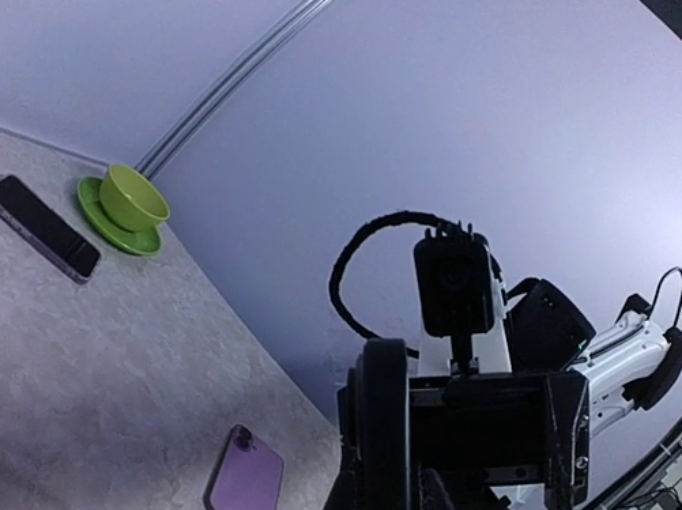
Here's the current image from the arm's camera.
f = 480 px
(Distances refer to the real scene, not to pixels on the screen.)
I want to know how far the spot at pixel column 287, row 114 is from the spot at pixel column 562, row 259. Approx. 535 mm.
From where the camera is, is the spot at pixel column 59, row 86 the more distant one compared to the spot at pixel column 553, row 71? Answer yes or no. No.
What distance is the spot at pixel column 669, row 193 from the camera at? Approx. 678 mm.
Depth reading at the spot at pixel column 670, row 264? Approx. 673 mm.
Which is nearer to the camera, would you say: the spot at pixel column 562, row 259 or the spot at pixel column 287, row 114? The spot at pixel column 562, row 259.
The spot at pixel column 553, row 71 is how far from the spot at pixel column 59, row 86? Approx. 788 mm.
